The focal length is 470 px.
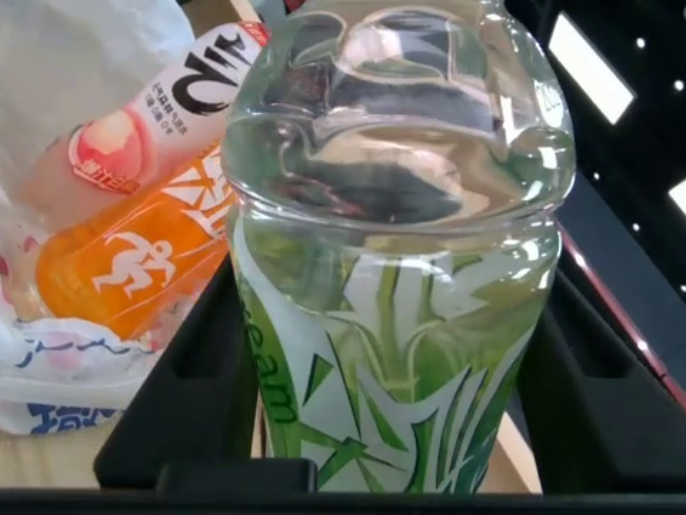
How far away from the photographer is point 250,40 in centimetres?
26.3

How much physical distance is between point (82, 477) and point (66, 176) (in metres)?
0.163

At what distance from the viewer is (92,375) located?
0.613 feet

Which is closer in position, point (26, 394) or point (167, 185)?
point (26, 394)

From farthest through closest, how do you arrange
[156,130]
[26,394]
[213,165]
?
[156,130] → [213,165] → [26,394]

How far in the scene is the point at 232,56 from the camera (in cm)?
26.0

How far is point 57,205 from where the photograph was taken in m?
0.277

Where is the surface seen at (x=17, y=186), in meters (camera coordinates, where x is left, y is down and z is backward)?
(0.191, -0.042, -0.281)

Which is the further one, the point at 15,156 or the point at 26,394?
the point at 15,156

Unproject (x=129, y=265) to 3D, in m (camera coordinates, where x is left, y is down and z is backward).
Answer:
(0.099, 0.004, -0.220)

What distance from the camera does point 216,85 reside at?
263 mm

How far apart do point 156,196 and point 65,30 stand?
6.82 inches

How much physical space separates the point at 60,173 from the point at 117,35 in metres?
0.108

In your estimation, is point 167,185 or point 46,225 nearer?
point 167,185

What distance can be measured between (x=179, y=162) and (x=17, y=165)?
10.4 cm

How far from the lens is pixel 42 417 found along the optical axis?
19.6 cm

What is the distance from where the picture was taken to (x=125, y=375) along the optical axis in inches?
7.79

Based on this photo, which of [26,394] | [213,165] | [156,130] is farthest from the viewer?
[156,130]

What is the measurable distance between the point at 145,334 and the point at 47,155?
0.439 ft

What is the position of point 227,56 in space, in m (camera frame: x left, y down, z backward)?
(0.063, -0.110, -0.260)

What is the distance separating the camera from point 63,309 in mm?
222

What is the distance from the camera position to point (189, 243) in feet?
0.724

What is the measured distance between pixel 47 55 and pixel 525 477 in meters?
0.482
